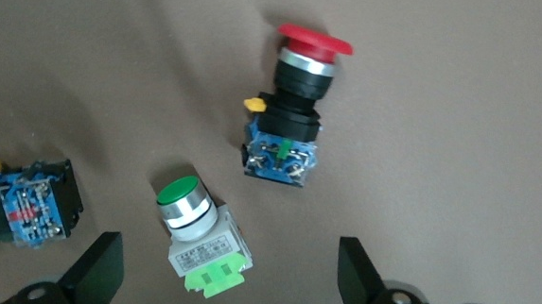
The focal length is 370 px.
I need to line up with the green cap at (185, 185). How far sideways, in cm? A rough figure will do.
3 cm to the left
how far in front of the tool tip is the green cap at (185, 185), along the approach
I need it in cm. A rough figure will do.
3 cm
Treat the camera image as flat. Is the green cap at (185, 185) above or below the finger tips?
above
